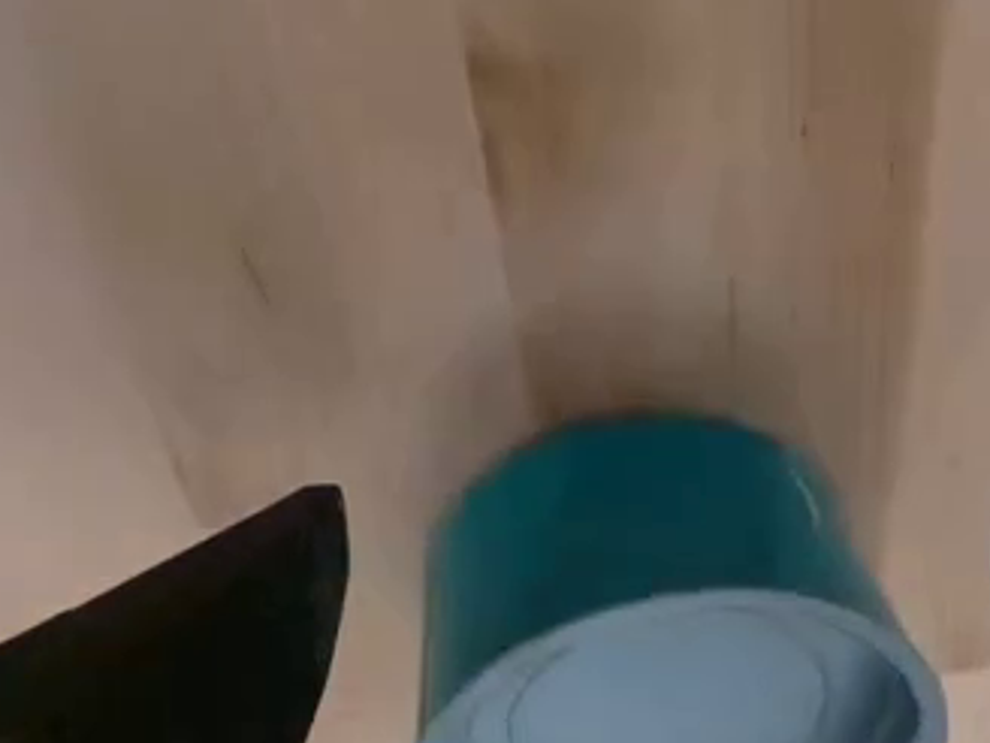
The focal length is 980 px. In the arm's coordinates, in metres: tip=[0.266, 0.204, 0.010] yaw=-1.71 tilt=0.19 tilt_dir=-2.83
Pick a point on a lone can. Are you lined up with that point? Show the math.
Lone can: pixel (674, 644)
Going straight down, the gripper lands at: (691, 519)
Gap right in the picture ~ -0.003 m
Gap up in the picture ~ -0.005 m
Picture right, in the arm's axes = (cos(yaw), sin(yaw)) = (cos(-1.71), sin(-1.71)) = (-0.139, -0.990)
Picture up, in the arm's axes = (-sin(yaw), cos(yaw)) = (0.990, -0.139)
Move = gap right * picture right + gap up * picture up = -0.003 * (-0.139, -0.990) + (-0.005) * (0.990, -0.139) = (-0.005, 0.004) m
Goal = tip + move = (0.266, 0.204) + (-0.005, 0.004) = (0.261, 0.208) m
Length of the move = sqrt((-0.005)**2 + 0.004**2) = 0.006 m
Lined up (within 0.02 m)? 0.006 < 0.02, so yes
